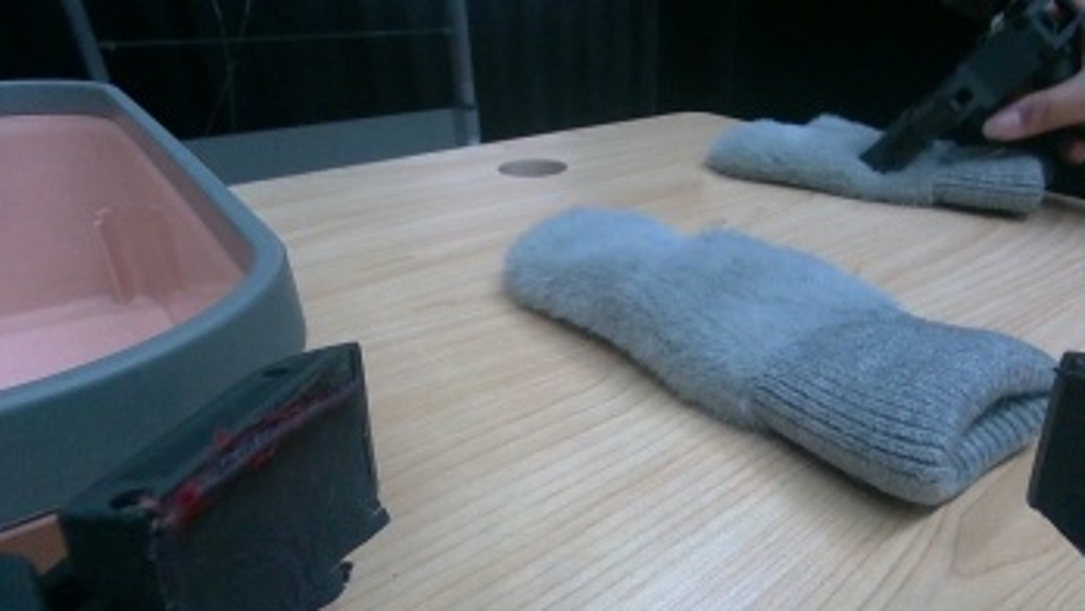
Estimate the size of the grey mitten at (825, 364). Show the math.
Real span ≈ 21.0 cm
Edges: (518, 240), (1024, 445)
Span in the image = √((1024 - 518)² + (445 - 240)²) = 546 px
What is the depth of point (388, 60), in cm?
174.9
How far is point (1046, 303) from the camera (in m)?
0.310
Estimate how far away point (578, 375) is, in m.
0.251
